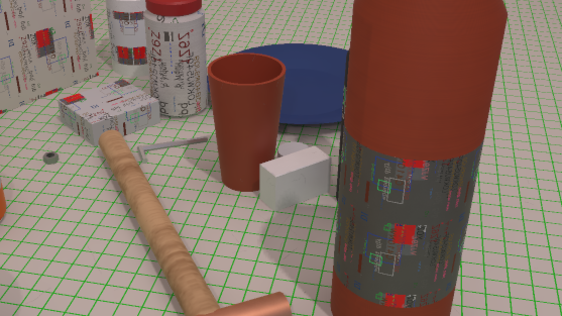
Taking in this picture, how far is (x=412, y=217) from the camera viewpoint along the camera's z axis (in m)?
0.464

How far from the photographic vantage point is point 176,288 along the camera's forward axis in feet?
1.788

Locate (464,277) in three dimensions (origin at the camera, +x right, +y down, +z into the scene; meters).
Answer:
(0.145, 0.094, 0.594)

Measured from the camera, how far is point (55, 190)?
685mm

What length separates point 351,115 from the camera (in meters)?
0.461

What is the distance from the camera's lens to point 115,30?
2.871 feet

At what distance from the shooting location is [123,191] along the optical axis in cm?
66.0

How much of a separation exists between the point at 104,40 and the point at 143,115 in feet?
0.844

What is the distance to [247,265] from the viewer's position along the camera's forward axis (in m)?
0.599

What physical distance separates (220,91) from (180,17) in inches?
5.98

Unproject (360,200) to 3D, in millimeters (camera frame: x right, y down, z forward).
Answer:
(50, 27, 476)

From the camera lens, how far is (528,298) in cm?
57.4
